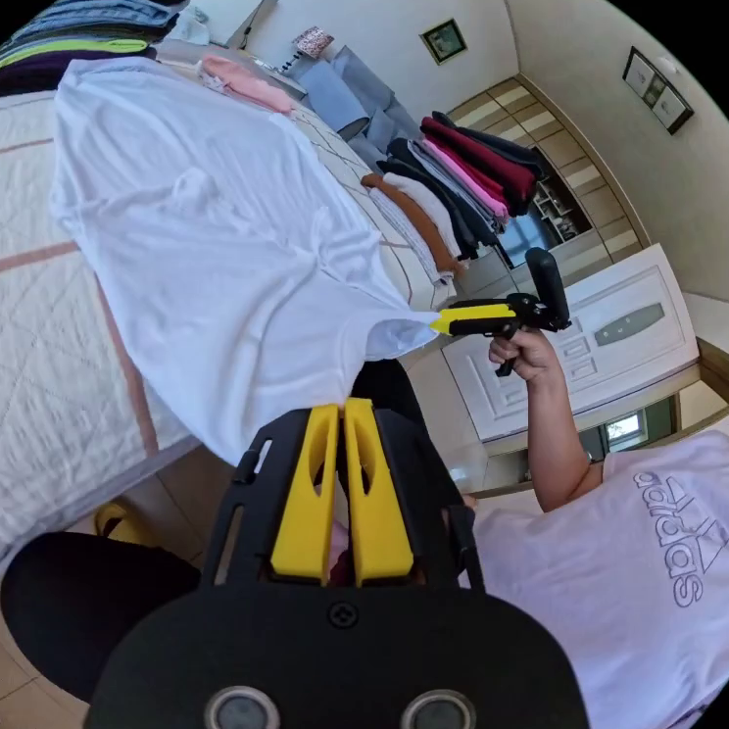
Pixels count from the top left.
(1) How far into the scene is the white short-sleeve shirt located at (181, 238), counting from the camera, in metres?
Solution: The camera is 0.193m from the white short-sleeve shirt located at (181, 238).
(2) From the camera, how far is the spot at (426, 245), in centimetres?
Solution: Approximately 70.3cm.
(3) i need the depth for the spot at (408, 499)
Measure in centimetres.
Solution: About 7.3cm.
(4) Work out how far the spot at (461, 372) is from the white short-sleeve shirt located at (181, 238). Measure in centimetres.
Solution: About 236.7cm, straight-line.
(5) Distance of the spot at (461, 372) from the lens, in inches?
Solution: The depth is 91.8in.
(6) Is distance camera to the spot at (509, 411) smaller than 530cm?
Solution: yes
